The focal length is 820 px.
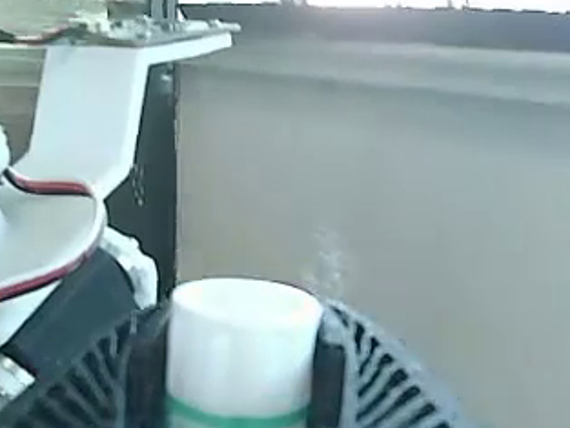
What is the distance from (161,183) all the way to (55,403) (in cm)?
67.1

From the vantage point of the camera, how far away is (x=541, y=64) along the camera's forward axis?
1.533 ft

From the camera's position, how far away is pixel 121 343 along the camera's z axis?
117mm

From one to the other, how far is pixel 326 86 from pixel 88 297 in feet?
1.442

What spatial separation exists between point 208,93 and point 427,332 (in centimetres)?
28.4

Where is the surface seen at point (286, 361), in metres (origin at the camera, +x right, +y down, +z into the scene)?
(0.000, 0.020, 0.112)

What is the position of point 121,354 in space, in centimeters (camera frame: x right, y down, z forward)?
(-2.2, 1.9, 11.4)

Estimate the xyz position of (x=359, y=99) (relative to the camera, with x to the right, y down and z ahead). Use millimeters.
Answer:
(55, -84, 598)

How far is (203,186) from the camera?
0.738m

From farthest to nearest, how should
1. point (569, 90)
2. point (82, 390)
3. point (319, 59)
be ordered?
point (319, 59) → point (569, 90) → point (82, 390)

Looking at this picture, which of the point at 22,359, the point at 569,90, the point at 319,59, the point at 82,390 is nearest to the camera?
the point at 82,390

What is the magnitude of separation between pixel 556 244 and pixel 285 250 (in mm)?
237

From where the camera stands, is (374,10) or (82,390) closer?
(82,390)

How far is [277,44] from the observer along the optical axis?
0.623 meters

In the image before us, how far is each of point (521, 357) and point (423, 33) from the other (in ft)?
0.720

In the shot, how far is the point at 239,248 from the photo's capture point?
28.11 inches

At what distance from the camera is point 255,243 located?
70.0 cm

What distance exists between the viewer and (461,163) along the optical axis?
54.7 centimetres

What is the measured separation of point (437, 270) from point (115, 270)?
0.401m

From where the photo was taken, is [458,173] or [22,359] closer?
[22,359]

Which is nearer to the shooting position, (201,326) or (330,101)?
(201,326)

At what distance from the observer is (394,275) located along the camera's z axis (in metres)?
0.602

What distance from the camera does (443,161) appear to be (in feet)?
1.825
